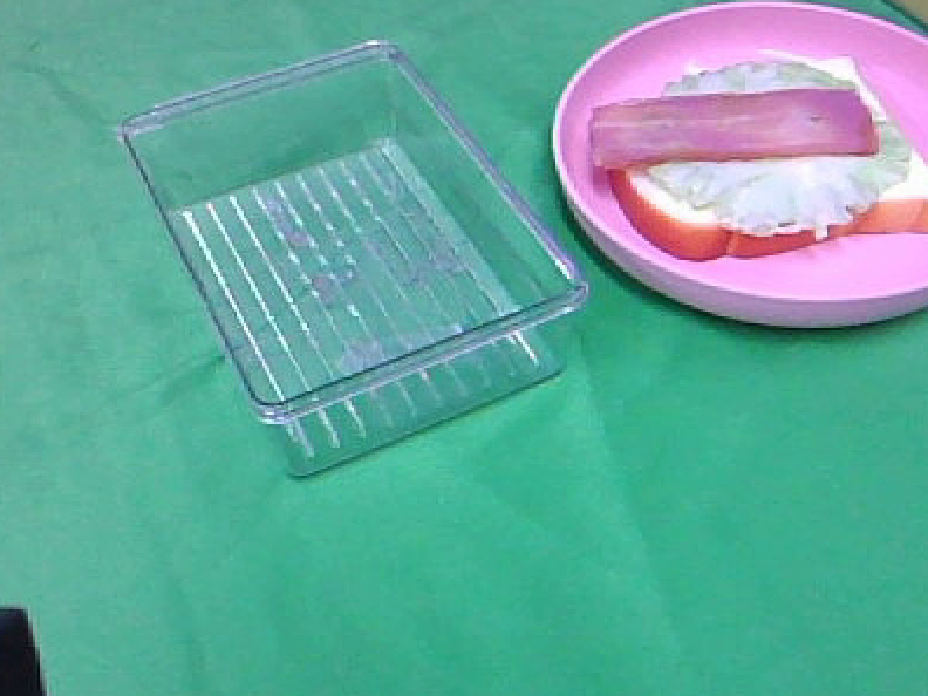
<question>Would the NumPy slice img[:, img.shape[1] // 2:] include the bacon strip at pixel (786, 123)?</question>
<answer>yes</answer>
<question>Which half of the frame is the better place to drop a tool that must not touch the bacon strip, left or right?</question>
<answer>left</answer>
